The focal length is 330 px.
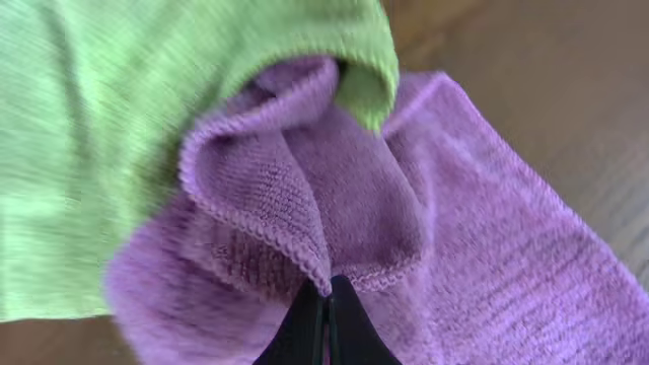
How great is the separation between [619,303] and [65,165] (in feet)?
0.82

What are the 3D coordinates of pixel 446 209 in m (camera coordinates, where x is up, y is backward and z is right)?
(-0.013, -0.148, 0.056)

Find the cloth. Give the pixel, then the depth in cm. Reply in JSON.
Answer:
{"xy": [466, 252], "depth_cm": 14.4}

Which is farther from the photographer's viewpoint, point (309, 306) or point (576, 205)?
point (576, 205)

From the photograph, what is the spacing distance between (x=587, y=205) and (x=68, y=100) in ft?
0.83

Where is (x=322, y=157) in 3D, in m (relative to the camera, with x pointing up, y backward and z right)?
(0.010, -0.139, 0.001)

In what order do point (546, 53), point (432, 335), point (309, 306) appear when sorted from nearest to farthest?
point (309, 306) → point (432, 335) → point (546, 53)

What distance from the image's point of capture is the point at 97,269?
0.14m

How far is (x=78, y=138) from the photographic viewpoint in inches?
6.06

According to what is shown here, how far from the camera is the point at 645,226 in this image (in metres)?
0.15

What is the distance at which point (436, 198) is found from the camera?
149 millimetres

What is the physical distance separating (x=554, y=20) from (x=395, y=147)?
12.5 cm

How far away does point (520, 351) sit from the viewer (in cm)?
13.4

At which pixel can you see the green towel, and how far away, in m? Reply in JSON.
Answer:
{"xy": [101, 121], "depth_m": 0.153}

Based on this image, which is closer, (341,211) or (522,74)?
(341,211)

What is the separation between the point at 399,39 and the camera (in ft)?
0.60

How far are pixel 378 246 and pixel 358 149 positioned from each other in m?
0.04

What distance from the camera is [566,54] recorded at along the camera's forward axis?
0.17m

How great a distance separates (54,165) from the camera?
0.498 ft
